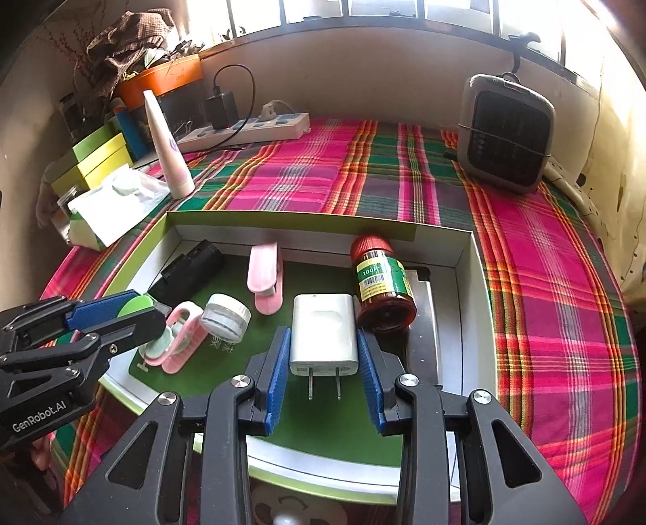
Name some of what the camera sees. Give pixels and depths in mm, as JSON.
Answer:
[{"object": "open box", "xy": [464, 262], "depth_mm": 142}, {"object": "white USB charger", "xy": [324, 333], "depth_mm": 116}, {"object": "red-capped bottle", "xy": [382, 283], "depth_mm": 120}]

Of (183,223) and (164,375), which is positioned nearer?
(164,375)

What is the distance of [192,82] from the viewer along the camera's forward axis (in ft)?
1.398

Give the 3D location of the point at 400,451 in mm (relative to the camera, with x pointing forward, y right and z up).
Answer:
(95, 39, -89)

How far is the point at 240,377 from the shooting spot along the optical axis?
0.080 metres

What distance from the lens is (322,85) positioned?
1.299 feet

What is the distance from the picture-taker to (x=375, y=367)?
8.7 cm

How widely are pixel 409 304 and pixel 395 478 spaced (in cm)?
9.0

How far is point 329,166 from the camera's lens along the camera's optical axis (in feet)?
0.897

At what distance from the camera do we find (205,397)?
0.073 meters

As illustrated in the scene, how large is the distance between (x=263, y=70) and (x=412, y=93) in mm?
323

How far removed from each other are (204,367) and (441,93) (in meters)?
0.509

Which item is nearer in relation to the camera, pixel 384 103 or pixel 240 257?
pixel 240 257

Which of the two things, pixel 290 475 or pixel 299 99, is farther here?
pixel 299 99

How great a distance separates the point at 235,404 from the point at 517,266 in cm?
21.5

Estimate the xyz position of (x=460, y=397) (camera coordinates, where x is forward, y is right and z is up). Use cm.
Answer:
(7.1, 5.0, -4.5)

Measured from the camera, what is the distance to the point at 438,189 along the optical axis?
0.758 feet

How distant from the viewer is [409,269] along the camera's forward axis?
0.154 metres
